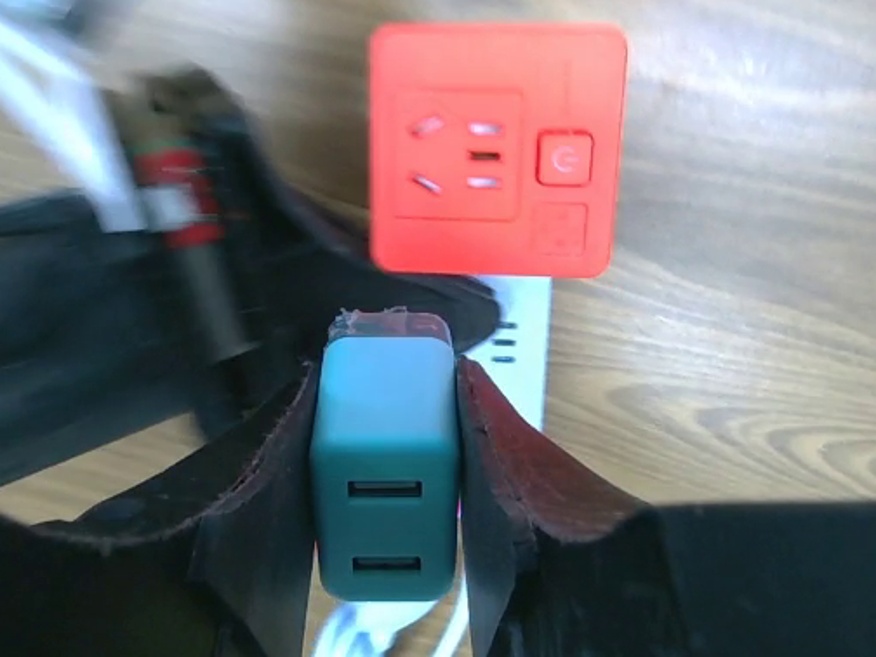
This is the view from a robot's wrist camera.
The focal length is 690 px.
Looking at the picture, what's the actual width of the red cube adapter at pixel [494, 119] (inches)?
It measures about 2.3in.
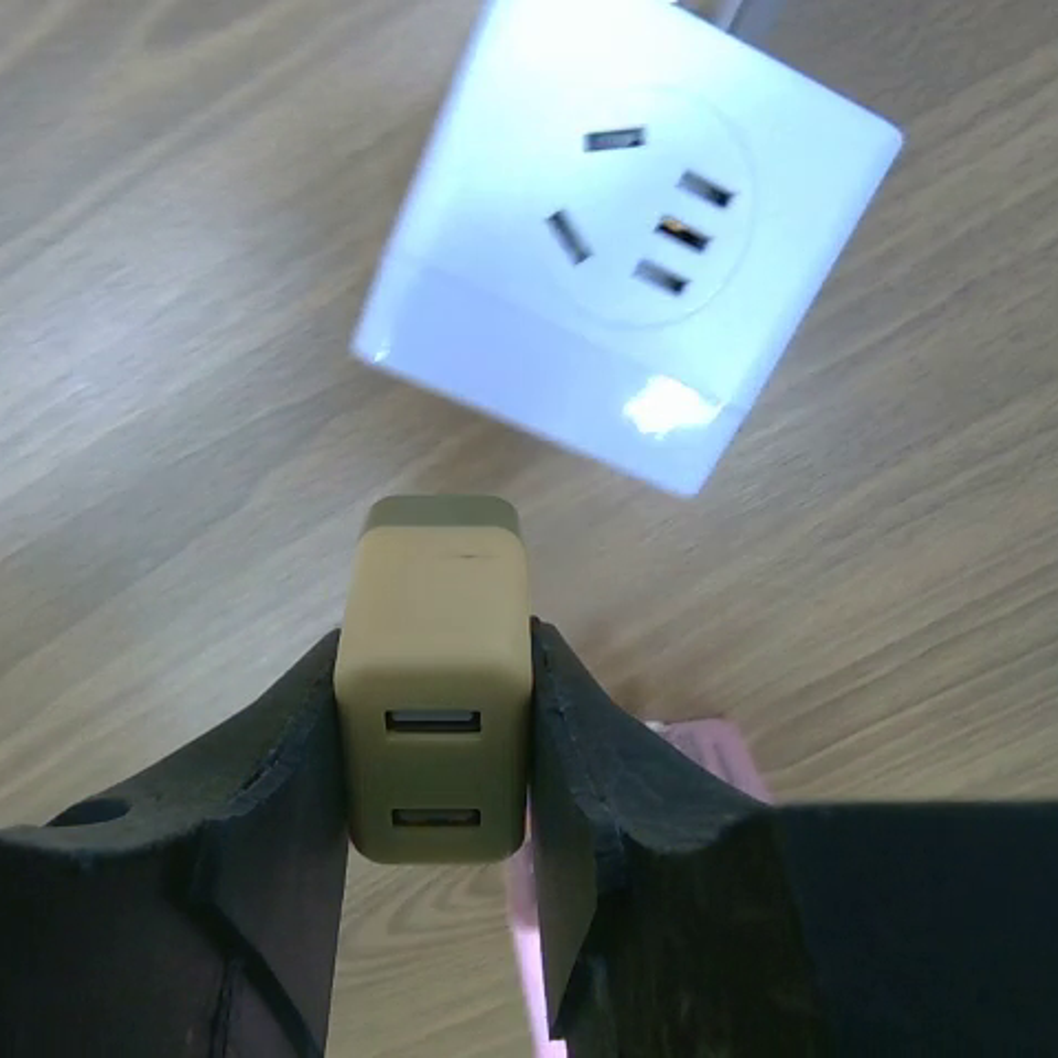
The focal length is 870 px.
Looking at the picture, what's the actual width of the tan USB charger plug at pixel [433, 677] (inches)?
It measures about 1.0in.
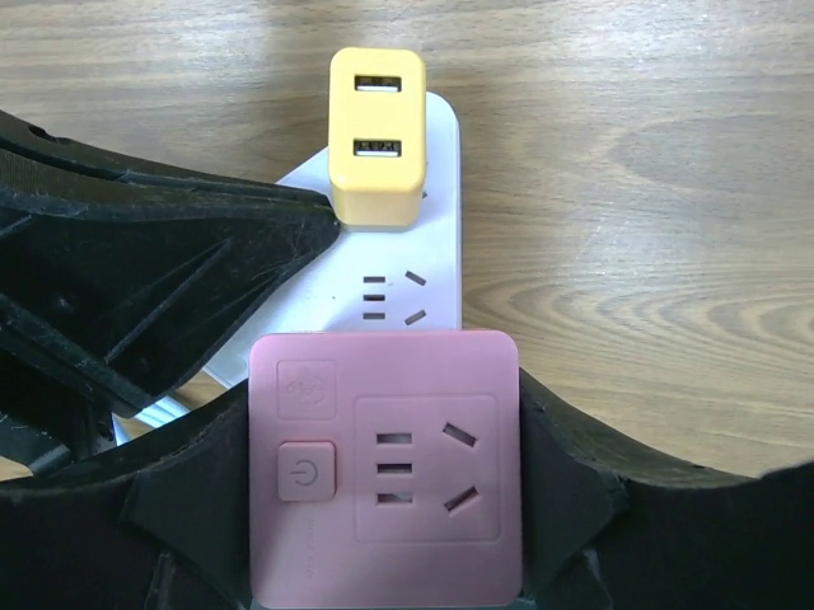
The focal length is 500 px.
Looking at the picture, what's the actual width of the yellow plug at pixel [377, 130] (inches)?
It measures about 1.0in.
